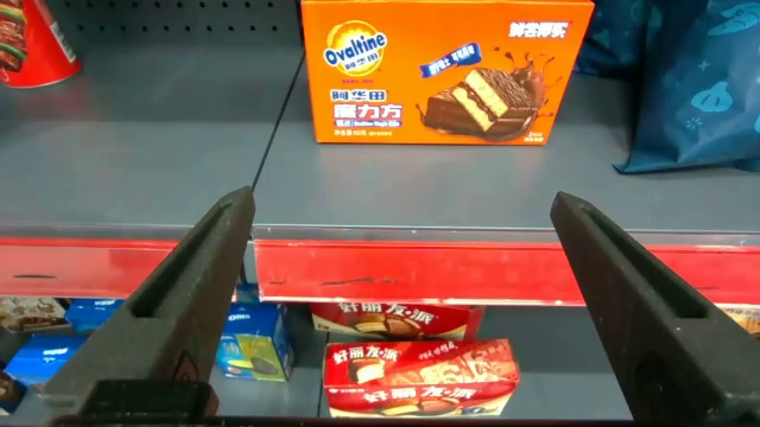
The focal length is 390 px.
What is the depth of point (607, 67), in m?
0.360
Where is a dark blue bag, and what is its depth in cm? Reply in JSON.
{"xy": [695, 83], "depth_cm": 24.3}
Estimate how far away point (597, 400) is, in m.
0.546
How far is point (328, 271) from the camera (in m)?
0.239
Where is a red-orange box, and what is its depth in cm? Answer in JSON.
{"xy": [422, 374], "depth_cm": 47.2}
